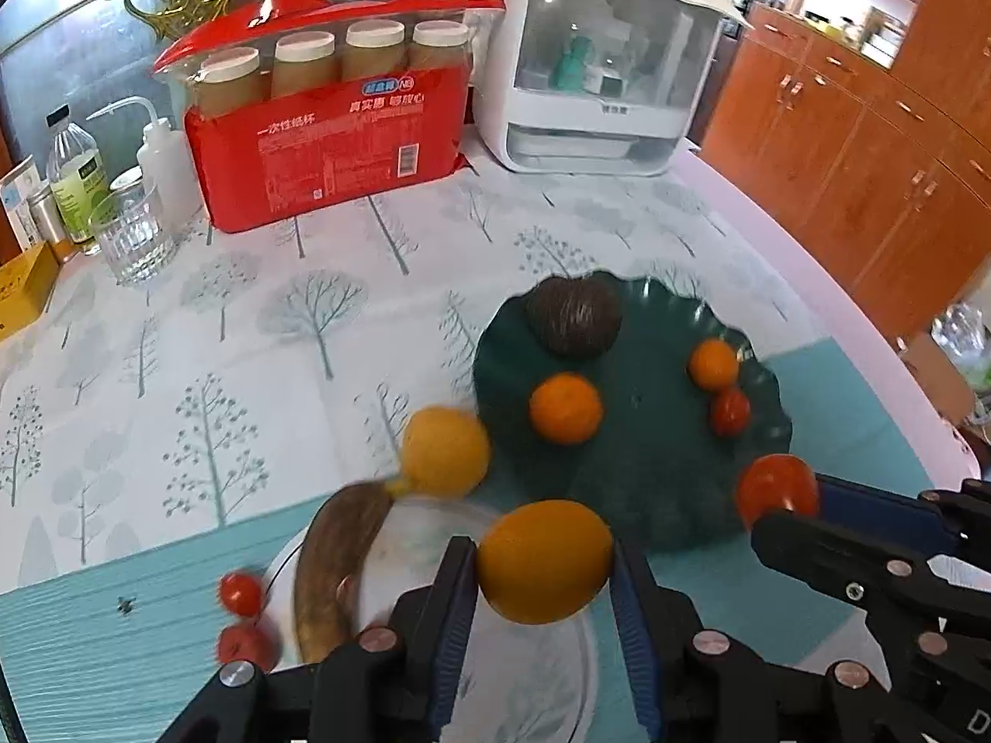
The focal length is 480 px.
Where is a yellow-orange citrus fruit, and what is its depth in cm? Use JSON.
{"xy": [543, 561], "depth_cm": 11.0}
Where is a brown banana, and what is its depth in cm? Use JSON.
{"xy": [334, 565], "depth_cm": 22.6}
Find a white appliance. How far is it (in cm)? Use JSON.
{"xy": [594, 60], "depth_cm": 40.9}
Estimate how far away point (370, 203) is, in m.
0.443
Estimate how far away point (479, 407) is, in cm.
29.6
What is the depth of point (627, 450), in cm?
32.2
